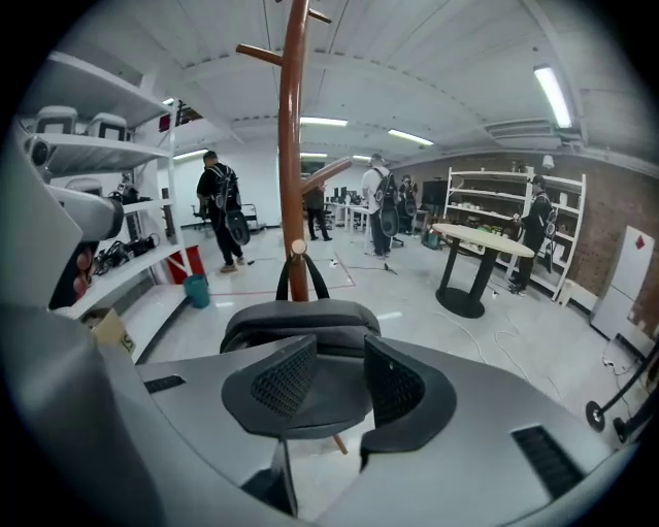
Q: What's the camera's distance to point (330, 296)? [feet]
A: Roughly 4.9 ft
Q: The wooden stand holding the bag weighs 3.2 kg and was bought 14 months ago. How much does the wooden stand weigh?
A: 3.2 kg
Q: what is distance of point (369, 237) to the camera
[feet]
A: Roughly 8.7 ft
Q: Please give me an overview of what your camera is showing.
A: My fisheye view shows a large indoor workspace with a pale, shiny floor, a white ceiling and bright strip lights. A dark bag hangs from a brown wooden stand in front of my gripper, with white shelves on both sides and a tall round table to the right. Several people are standing further back, some of them wearing dark gear on their backs.
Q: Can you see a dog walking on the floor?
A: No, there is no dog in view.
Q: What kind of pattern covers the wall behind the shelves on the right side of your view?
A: A brick pattern
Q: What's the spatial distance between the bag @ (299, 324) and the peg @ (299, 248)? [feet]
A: Roughly 0.3 ft
